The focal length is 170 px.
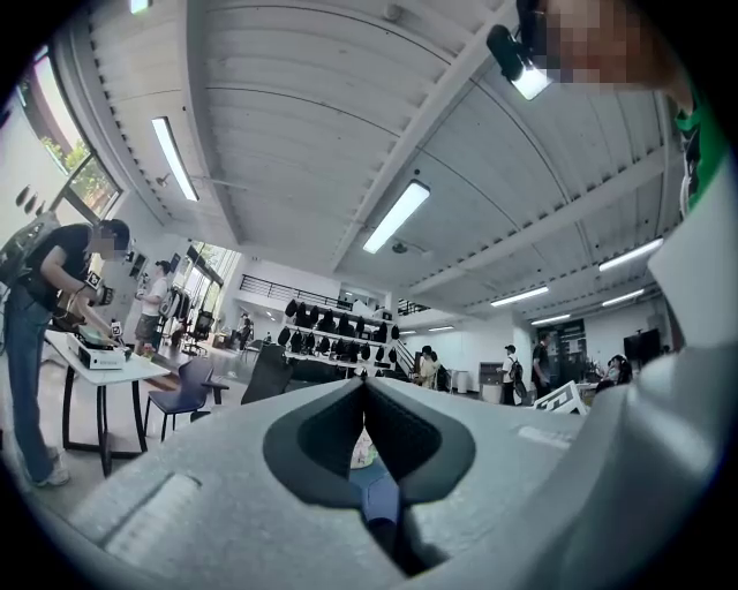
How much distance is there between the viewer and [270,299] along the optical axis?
5005mm

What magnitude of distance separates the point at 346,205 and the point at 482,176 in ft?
5.225

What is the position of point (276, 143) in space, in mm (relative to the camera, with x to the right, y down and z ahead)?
(-904, -1498, 1309)

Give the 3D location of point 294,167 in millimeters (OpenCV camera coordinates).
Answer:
(-786, -1373, 1590)

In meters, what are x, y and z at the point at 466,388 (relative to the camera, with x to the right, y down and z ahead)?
(3.208, 3.103, 4.734)

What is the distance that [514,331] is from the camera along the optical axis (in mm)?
4204

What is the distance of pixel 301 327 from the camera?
252.9cm

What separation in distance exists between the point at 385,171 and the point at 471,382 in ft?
19.890

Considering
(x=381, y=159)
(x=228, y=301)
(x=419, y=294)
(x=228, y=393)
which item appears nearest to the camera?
(x=381, y=159)

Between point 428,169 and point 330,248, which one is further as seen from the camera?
point 330,248

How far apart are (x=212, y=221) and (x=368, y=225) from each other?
2.970 metres

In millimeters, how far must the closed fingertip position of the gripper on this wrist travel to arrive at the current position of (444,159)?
1938

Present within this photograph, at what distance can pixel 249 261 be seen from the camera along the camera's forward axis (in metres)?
4.833

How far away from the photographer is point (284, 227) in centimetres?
258.9

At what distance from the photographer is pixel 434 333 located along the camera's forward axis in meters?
6.009

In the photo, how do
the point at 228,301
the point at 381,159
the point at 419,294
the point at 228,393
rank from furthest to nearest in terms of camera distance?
the point at 228,301 → the point at 419,294 → the point at 228,393 → the point at 381,159

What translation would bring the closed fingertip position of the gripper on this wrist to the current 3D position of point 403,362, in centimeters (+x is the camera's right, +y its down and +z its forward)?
(132.9, 251.3, 594.8)

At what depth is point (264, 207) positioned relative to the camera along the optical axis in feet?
7.198

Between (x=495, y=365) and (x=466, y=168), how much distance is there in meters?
5.096

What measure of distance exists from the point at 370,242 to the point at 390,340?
1.873 metres

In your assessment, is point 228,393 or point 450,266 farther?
point 450,266

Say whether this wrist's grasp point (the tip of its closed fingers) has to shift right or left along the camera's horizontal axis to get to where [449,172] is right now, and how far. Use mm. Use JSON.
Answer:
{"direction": "right", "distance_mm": 815}

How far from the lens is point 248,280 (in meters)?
4.875

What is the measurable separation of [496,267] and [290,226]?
367.9 centimetres

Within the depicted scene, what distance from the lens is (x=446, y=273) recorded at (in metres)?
3.159

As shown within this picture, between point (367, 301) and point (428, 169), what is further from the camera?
point (367, 301)

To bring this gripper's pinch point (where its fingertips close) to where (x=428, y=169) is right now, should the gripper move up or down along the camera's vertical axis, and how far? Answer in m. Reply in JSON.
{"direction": "up", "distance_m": 1.272}
